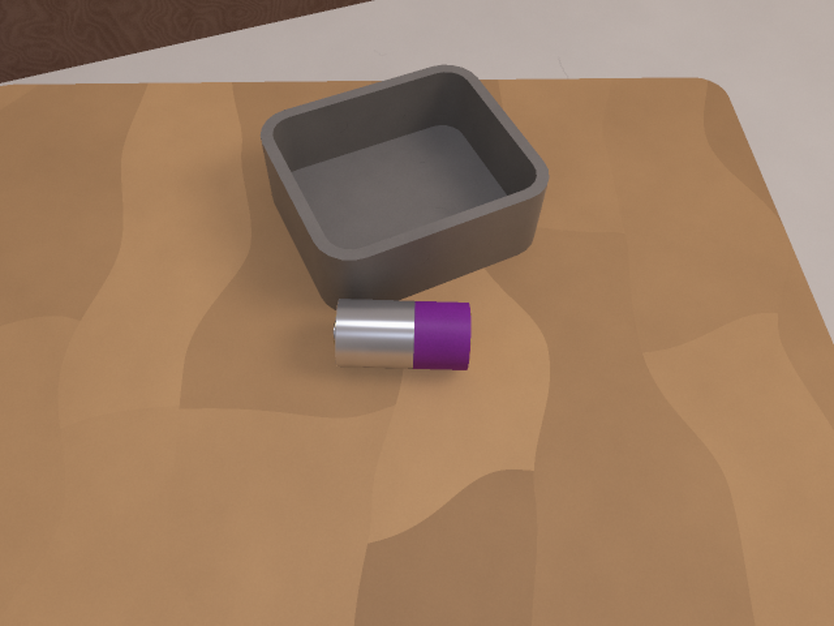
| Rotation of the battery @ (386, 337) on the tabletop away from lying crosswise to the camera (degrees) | 1° |
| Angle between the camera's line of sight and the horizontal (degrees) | 57° |
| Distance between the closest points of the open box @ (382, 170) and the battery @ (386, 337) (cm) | 0.4 cm |
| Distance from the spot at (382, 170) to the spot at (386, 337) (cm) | 10.3 cm |
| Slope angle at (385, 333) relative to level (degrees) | 30° |
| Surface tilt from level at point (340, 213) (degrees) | 0° |
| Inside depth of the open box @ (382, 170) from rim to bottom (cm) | 3.1 cm |
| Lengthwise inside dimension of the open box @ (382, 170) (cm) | 9.1 cm |
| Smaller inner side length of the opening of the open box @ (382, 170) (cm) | 7.7 cm |
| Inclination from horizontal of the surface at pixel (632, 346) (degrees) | 0° |
